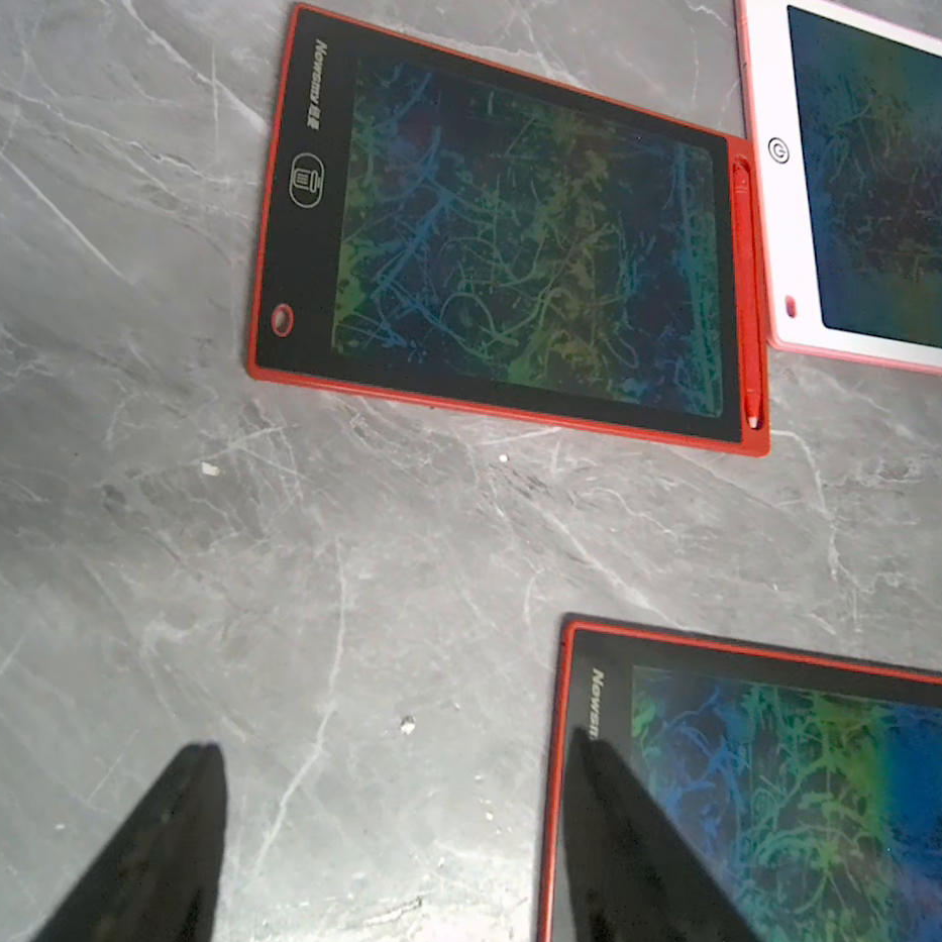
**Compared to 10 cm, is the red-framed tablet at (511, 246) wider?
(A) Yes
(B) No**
(A) Yes

